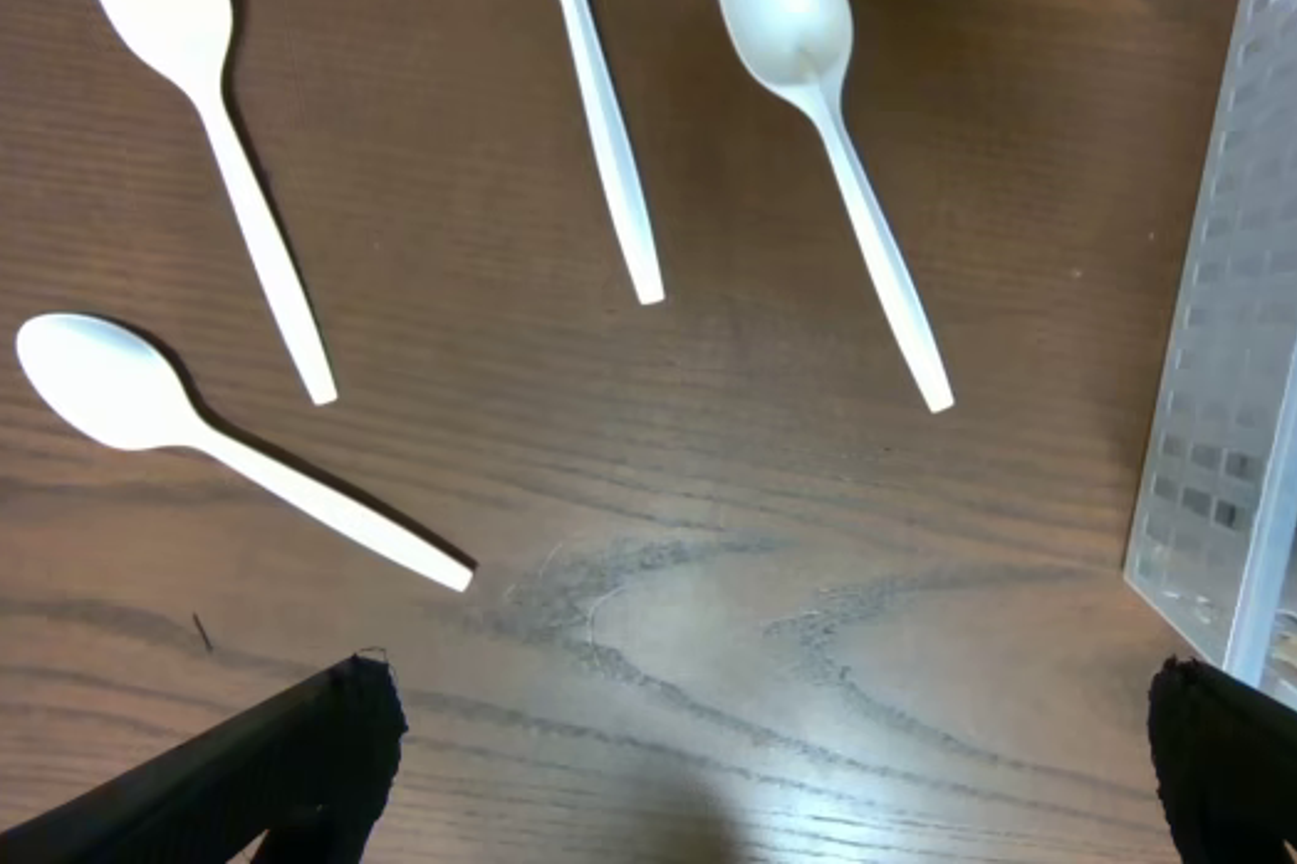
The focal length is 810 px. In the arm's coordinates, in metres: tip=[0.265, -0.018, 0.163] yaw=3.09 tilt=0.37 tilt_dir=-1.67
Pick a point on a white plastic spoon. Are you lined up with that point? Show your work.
White plastic spoon: at (102, 377)
Spot straight below the gripper: (753, 474)
Gap right in the image ≈ -0.216 m
Gap up in the image ≈ 0.031 m
Image right, in the arm's axes = (cos(yaw), sin(yaw)) = (cos(3.09), sin(3.09)) = (-0.999, 0.052)
Image up, in the arm's axes = (-sin(yaw), cos(yaw)) = (-0.052, -0.999)
Move = gap right × image right + gap up × image up = -0.216 × (-0.999, 0.052) + 0.031 × (-0.052, -0.999) = (0.214, -0.042) m
New position = tip + move = (0.265, -0.018) + (0.214, -0.042) = (0.479, -0.060) m
Distance to move = √(0.214² + (-0.042)²) = 0.218 m
Lined up (within 0.02 m)? 0.218 ≥ 0.02, so no
